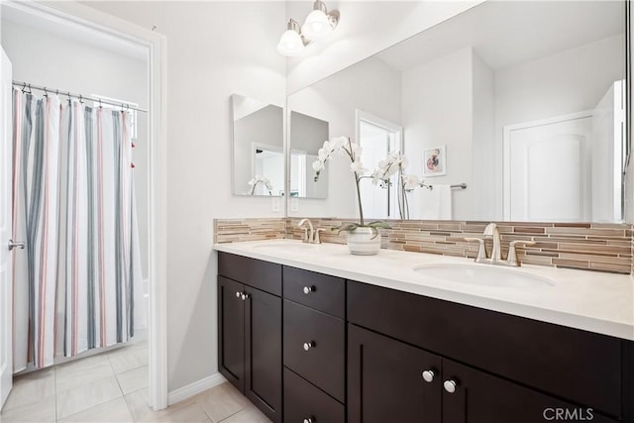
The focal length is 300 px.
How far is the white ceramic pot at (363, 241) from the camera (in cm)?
145.6
